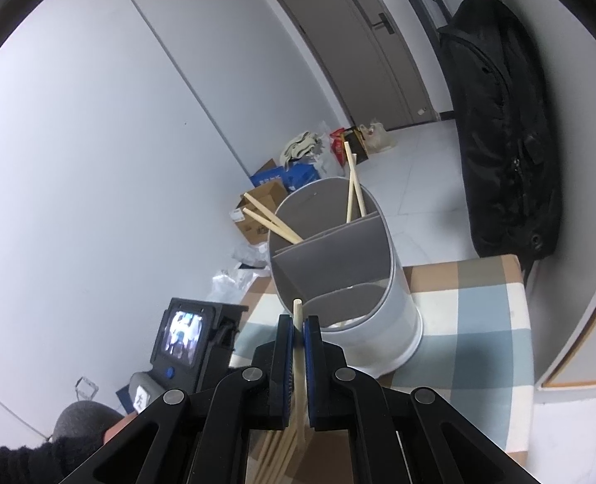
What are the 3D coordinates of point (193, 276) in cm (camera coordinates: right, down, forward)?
(-49.1, 15.8, 113.2)

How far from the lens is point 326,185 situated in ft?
0.775

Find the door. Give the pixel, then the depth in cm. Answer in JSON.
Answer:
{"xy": [346, 47], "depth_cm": 181.2}

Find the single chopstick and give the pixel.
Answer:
[299,342]

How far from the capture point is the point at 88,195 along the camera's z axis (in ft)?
2.524

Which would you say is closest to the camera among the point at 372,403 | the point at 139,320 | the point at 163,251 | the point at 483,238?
the point at 372,403

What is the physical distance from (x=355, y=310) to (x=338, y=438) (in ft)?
0.447

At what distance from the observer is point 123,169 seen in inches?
34.99

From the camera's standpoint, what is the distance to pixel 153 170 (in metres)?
1.002

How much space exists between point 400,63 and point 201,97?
1680mm

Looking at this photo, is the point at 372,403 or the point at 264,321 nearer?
the point at 372,403

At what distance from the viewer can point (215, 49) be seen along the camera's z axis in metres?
1.256

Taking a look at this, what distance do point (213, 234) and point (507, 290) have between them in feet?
4.000

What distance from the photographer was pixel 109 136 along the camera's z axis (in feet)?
2.705

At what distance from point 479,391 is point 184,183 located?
1271mm

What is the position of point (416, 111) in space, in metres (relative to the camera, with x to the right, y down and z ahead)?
(1.086, -1.218, 1.968)

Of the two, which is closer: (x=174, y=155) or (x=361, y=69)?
(x=174, y=155)

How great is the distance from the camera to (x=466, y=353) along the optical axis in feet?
0.647

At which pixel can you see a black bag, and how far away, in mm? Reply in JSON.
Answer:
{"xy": [500, 126], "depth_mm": 205}

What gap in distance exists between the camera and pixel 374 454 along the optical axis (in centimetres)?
4.2
